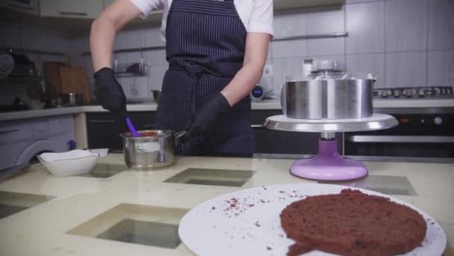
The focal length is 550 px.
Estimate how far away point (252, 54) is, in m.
1.68
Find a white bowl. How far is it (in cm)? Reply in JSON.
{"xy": [69, 162], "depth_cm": 133.3}
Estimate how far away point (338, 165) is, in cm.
127.3
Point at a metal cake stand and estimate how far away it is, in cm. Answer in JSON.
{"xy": [328, 145], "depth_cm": 132.2}
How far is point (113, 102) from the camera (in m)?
1.52
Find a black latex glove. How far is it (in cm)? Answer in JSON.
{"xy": [207, 117], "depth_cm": 148.4}
